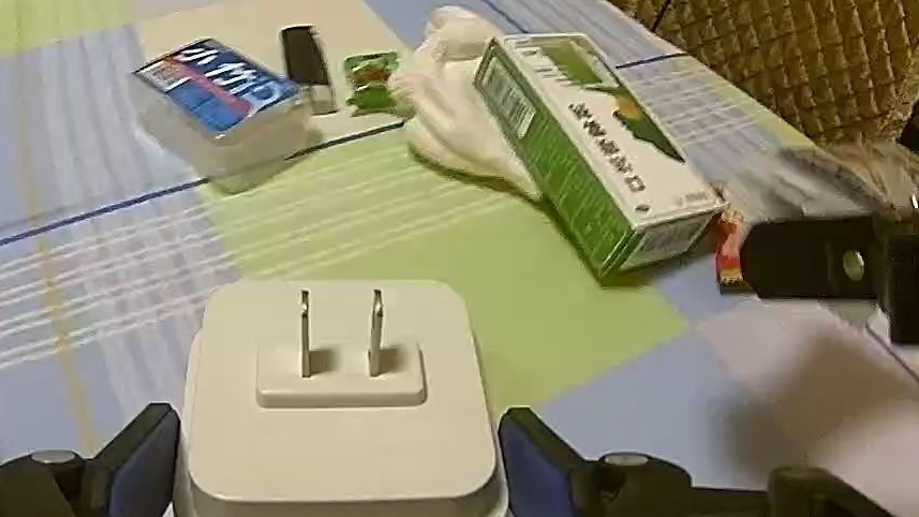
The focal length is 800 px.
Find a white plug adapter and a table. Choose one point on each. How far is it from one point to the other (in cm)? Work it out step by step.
White plug adapter: pixel (337, 407), depth: about 13.7 cm
Table: pixel (846, 396), depth: about 26.4 cm
Gap across the image: about 20.1 cm
Depth gap = 26.4 - 13.7 = 12.7 cm
Total distance = sqrt(gap across the image^2 + depth gap^2) = sqrt(20.1^2 + 12.7^2) = 23.8 cm
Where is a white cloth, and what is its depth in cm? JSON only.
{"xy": [460, 117], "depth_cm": 35.5}
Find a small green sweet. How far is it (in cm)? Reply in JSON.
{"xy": [371, 79], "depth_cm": 41.3}
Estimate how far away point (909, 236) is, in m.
0.12
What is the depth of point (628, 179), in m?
0.30
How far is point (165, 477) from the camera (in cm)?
12.8
